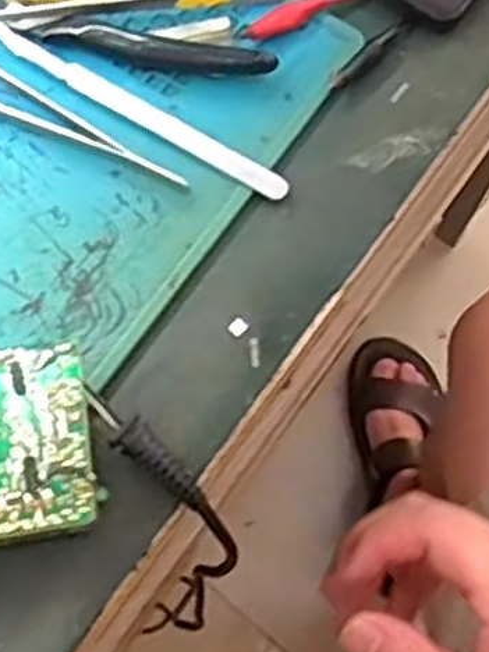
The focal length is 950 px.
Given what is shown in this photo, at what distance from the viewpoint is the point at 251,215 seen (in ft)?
1.140

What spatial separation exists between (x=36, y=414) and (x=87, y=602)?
0.194ft

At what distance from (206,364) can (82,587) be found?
79 mm

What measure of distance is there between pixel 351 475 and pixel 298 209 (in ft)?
2.503

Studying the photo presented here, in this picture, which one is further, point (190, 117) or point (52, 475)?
point (190, 117)

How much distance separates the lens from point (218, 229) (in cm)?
34.3

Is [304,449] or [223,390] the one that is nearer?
[223,390]

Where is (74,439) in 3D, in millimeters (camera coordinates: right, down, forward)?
(-51, 33, 294)

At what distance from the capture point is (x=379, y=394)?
1.049 metres

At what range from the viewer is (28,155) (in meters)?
0.350

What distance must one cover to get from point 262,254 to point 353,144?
0.186ft

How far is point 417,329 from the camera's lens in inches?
46.80

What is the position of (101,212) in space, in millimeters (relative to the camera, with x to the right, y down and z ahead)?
(-52, -42, 344)

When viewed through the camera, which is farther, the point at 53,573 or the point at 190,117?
the point at 190,117

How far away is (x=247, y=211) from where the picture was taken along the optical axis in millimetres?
347

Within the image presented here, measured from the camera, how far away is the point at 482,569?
37.6 cm

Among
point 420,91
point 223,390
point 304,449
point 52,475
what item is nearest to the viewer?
point 52,475

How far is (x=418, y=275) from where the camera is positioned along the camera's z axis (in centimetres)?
117.6

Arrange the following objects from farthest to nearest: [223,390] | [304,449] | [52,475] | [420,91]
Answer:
[304,449] > [420,91] > [223,390] > [52,475]

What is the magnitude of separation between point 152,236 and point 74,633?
0.130m

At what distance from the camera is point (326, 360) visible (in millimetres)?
492

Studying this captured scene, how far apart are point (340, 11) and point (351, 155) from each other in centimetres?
6.6

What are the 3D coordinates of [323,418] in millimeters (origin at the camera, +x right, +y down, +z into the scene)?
(87, 98, 1072)
